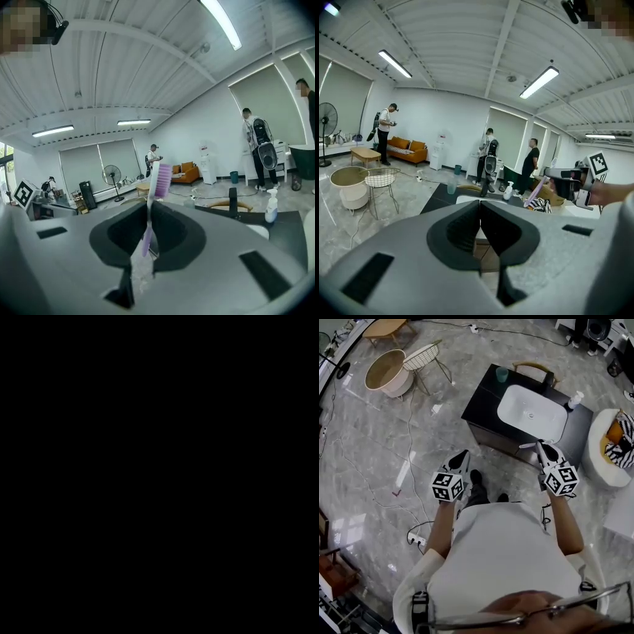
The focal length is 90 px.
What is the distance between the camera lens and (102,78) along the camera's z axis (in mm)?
1192

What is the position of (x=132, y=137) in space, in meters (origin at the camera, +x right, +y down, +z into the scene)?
(-1.241, -1.006, 4.463)

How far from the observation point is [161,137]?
4.365 meters

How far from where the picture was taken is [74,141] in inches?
116.00

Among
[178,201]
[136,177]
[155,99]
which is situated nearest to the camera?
[178,201]

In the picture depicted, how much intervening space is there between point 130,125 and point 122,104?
1.582m

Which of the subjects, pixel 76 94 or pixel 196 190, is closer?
pixel 76 94

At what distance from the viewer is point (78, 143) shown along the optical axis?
10.029 ft

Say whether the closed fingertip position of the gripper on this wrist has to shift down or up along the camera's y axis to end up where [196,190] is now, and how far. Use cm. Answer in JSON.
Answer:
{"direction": "down", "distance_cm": 87.8}

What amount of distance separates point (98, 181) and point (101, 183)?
0.166 meters

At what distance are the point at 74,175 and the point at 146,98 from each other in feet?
12.944

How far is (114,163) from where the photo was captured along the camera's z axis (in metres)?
3.902

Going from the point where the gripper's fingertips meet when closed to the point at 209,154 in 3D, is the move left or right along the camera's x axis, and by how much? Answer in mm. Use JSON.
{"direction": "right", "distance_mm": 1645}

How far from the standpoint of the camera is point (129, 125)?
373.8 cm

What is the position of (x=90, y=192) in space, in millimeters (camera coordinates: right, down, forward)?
(-2386, 1288, 2709)

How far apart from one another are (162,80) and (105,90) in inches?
49.70

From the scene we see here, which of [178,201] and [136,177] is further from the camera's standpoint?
[136,177]

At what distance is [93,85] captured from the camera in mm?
1239

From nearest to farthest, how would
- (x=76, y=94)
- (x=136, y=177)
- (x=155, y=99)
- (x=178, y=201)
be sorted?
1. (x=76, y=94)
2. (x=178, y=201)
3. (x=155, y=99)
4. (x=136, y=177)

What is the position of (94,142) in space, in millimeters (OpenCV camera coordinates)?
(-2682, -654, 3457)

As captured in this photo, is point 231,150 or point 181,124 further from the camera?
point 181,124

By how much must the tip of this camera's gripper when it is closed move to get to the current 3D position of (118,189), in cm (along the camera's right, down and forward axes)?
(-165.4, 133.0, 356.9)

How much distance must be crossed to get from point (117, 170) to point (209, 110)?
3.777m

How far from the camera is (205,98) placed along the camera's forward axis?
2.409 m

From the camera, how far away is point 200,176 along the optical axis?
3179 mm

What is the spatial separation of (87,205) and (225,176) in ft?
15.330

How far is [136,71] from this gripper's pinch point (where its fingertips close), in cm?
206.6
